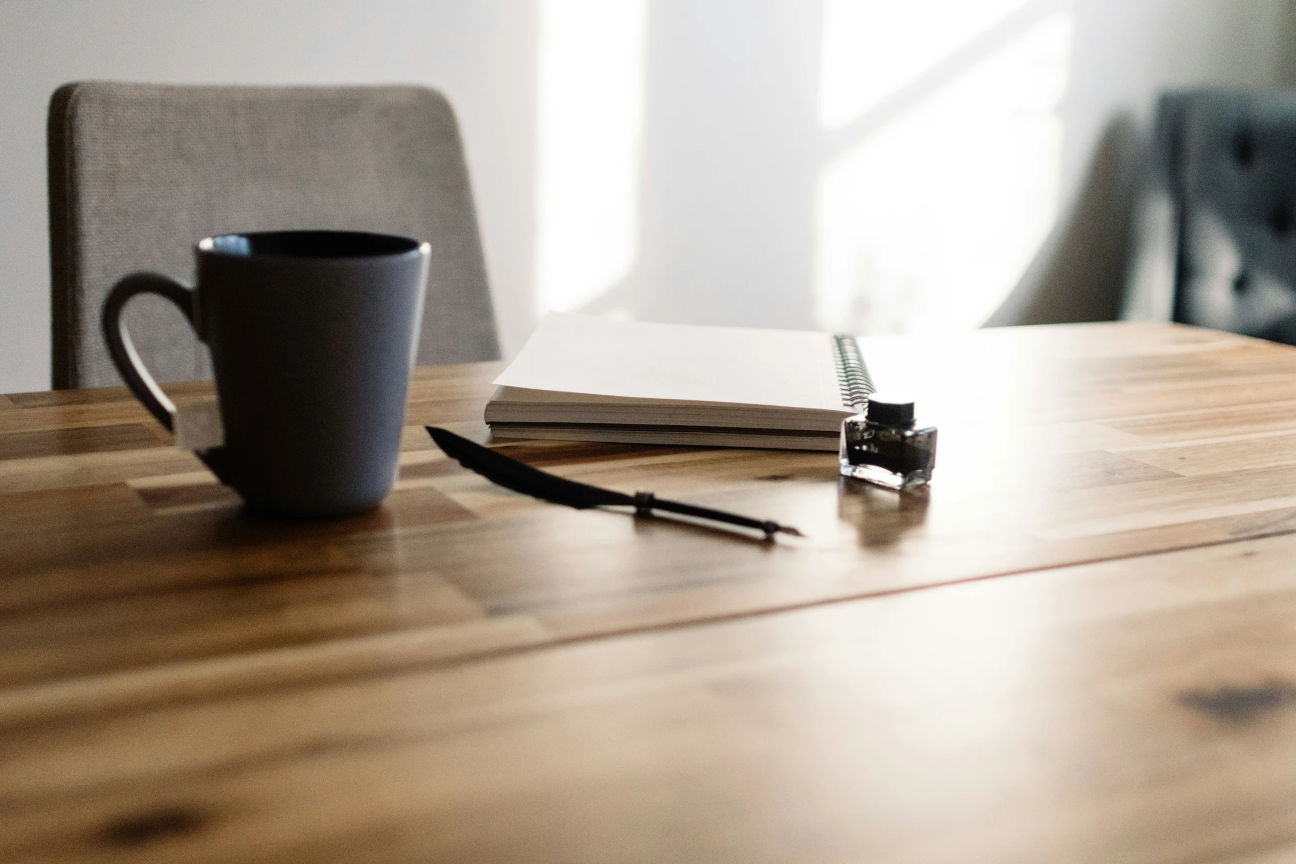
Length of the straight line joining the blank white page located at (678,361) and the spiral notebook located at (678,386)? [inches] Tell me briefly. I'd say 2.1 inches.
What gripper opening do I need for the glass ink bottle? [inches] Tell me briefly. Close to 1.6 inches.
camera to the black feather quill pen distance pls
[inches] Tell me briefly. That's 27.5 inches.
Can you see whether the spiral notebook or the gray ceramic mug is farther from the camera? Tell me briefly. It would be the spiral notebook.
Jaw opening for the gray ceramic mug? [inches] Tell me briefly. roughly 4.2 inches
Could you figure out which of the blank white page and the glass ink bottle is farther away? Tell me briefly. The blank white page lies farther out.
